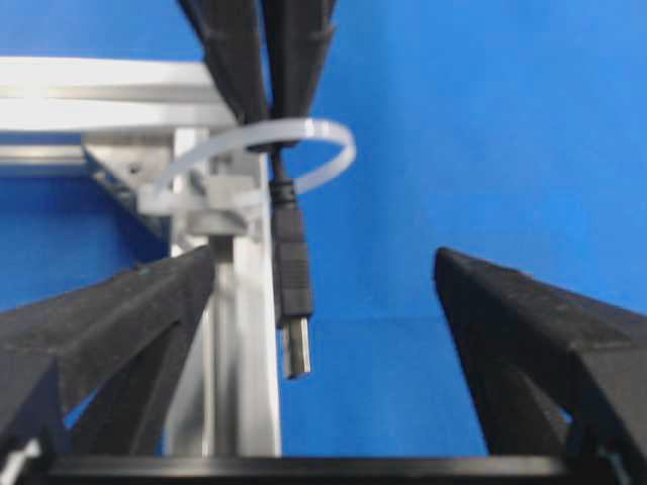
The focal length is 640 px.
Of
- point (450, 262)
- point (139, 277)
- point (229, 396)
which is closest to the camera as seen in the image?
point (139, 277)

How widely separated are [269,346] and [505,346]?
0.272ft

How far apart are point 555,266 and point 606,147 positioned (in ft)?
0.220

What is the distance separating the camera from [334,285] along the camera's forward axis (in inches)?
8.63

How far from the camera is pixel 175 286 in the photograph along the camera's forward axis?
0.128 meters

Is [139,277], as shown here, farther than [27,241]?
No

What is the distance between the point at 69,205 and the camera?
0.221 metres

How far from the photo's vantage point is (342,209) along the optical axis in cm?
23.5

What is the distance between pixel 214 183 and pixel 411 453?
0.101 metres

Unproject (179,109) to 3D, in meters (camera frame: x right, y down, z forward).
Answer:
(-0.043, -0.042, 0.208)

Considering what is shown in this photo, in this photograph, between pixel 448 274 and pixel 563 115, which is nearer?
pixel 448 274

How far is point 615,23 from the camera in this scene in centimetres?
30.8

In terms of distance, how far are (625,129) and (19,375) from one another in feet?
0.876

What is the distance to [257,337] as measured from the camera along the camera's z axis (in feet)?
0.588

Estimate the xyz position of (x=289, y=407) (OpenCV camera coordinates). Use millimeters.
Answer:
(-7, 52, 197)

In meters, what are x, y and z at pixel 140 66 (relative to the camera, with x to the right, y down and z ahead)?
(-0.057, -0.058, 0.215)

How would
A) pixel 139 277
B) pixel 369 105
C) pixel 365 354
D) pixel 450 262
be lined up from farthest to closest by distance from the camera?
pixel 369 105 > pixel 365 354 > pixel 450 262 > pixel 139 277

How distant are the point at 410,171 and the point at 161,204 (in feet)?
0.348

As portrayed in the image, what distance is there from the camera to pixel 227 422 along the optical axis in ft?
0.569

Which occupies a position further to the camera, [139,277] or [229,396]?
[229,396]

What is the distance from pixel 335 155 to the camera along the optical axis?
0.247 m

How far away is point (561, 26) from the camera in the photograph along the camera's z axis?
0.301 meters

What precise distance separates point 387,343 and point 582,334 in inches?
4.85
